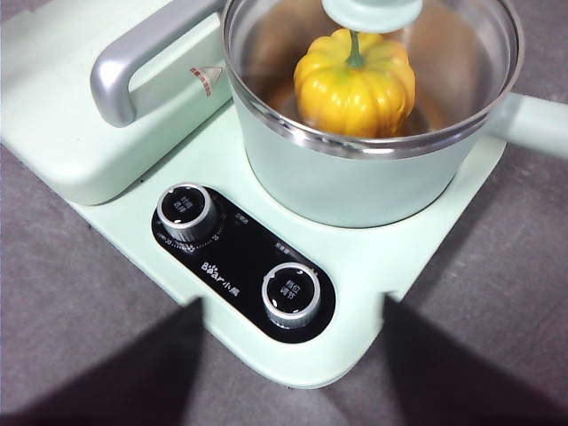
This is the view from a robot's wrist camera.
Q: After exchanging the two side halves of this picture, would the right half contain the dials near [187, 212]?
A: Yes
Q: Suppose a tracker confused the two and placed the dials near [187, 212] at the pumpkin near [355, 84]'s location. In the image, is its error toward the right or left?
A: Right
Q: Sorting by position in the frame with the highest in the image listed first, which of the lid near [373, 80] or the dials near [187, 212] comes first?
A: The lid
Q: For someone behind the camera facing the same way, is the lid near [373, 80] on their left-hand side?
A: No
